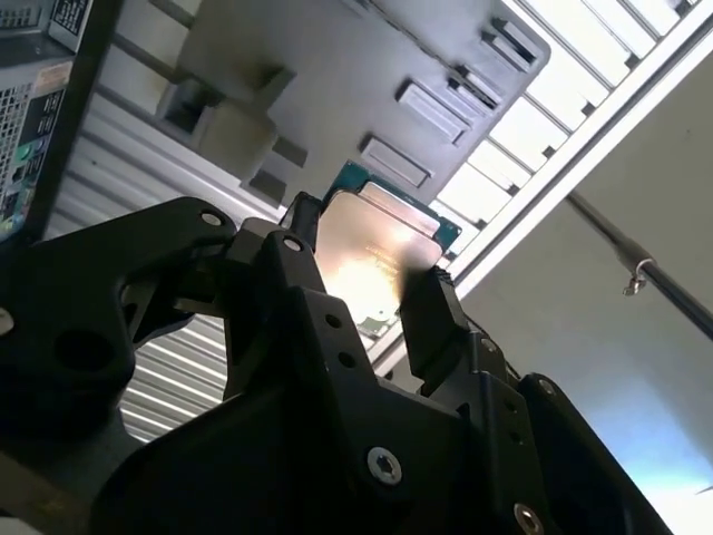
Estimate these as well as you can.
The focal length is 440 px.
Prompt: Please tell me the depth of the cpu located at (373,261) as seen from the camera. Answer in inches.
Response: 5.7 inches

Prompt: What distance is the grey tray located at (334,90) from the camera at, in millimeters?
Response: 321 millimeters

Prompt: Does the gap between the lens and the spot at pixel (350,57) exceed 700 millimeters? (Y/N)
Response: N

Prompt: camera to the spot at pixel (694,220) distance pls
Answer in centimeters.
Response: 131.7 centimeters

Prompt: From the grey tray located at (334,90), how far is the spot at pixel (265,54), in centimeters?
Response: 5.4 centimeters

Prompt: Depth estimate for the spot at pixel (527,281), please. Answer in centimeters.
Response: 143.8 centimeters

